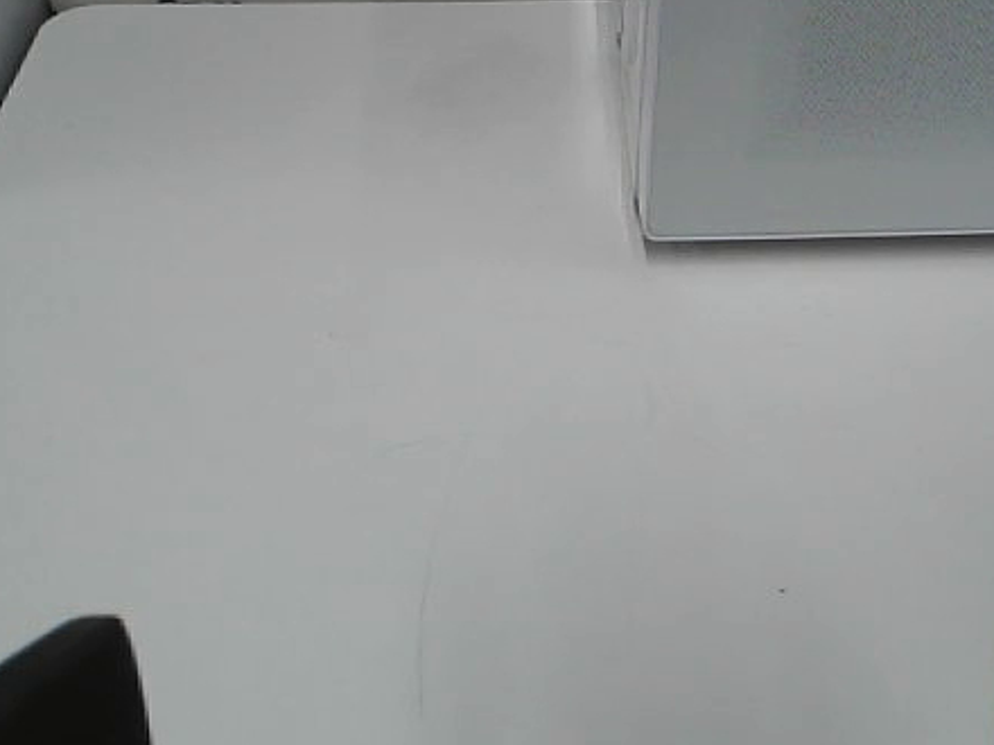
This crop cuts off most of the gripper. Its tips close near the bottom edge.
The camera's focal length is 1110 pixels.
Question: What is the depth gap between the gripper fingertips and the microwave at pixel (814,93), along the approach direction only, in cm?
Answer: 38.5 centimeters

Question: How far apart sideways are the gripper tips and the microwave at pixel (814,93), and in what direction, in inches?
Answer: 4.0 inches right

